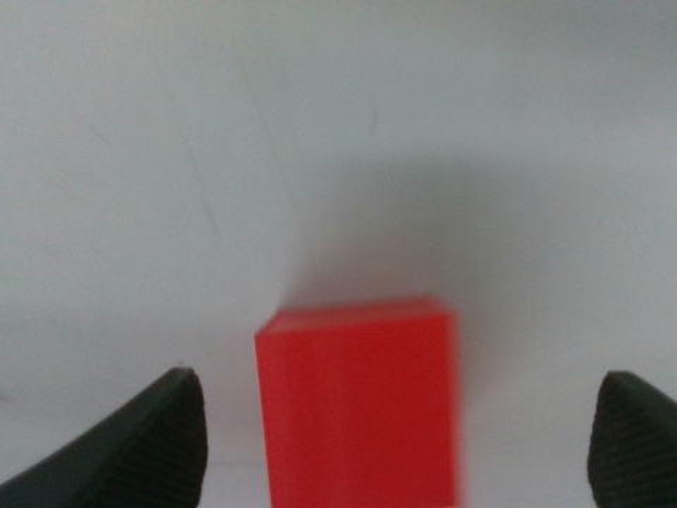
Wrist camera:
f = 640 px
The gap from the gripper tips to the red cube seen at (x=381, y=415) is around 3.9 cm.
